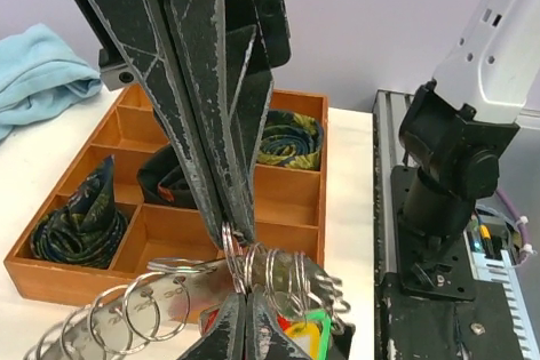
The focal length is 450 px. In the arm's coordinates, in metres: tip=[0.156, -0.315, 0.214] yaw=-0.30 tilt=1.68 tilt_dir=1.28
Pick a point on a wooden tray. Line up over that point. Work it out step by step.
Wooden tray: pixel (290, 194)
Going straight down, the gripper lands at: (245, 302)
Gap right in the picture ≈ 0.048 m
Gap up in the picture ≈ 0.284 m
Picture right, in the arm's axes = (cos(yaw), sin(yaw)) = (cos(-0.30), sin(-0.30)) = (0.955, -0.296)
Picture up, in the arm's axes = (-sin(yaw), cos(yaw)) = (0.296, 0.955)
Move = gap right × picture right + gap up × picture up = 0.048 × (0.955, -0.296) + 0.284 × (0.296, 0.955) = (0.130, 0.257) m
Goal = tip + move = (0.156, -0.315) + (0.130, 0.257) = (0.286, -0.058) m
Distance to move = √(0.130² + 0.257²) = 0.288 m
Lined up before the move (within 0.02 m)? 0.288 ≥ 0.02, so no
